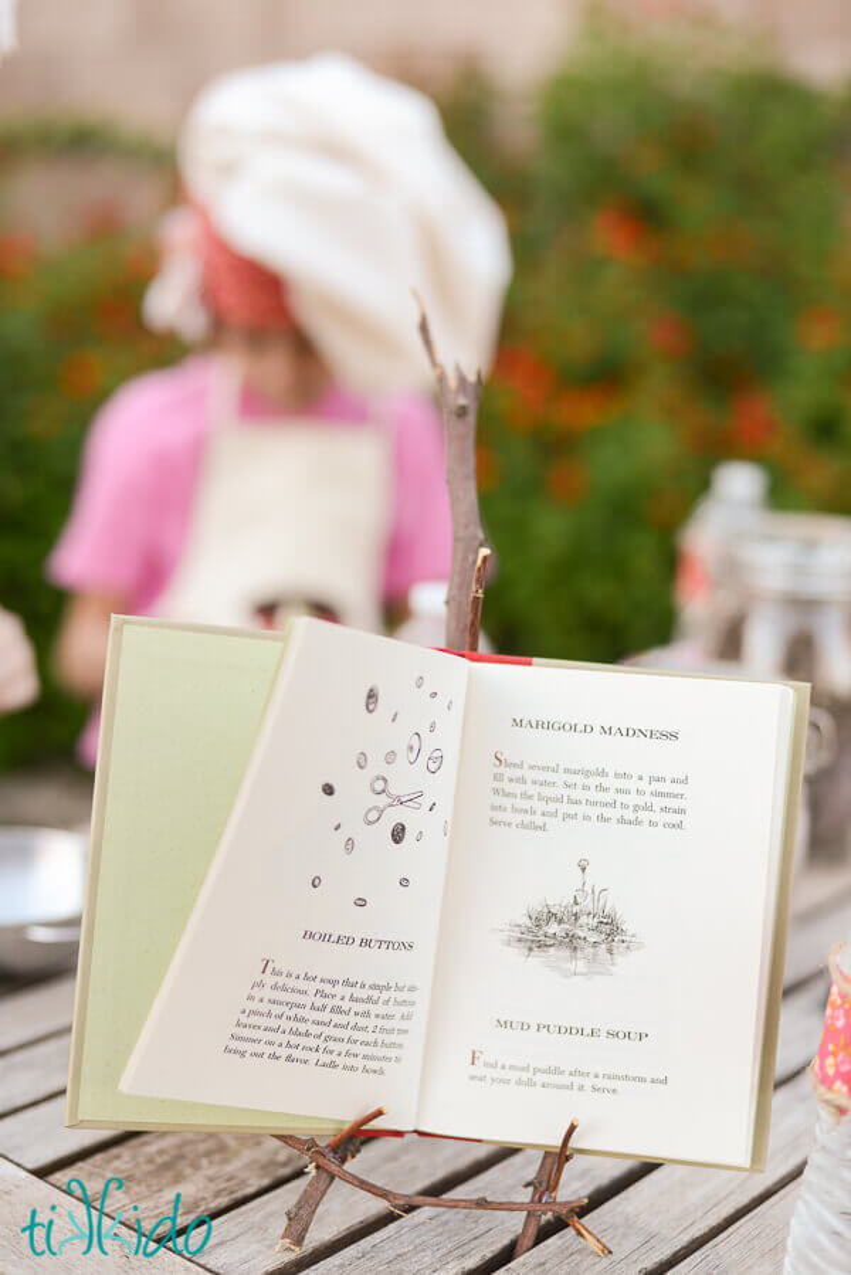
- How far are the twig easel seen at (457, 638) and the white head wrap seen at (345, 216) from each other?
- ~24.3 in
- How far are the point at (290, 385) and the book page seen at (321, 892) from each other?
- ~31.2 in
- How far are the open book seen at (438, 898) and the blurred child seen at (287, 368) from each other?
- ~30.3 in
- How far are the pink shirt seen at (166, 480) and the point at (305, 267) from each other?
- ~9.8 in
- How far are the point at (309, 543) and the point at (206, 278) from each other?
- ~8.5 in
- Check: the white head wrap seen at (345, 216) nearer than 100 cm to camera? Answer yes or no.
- no
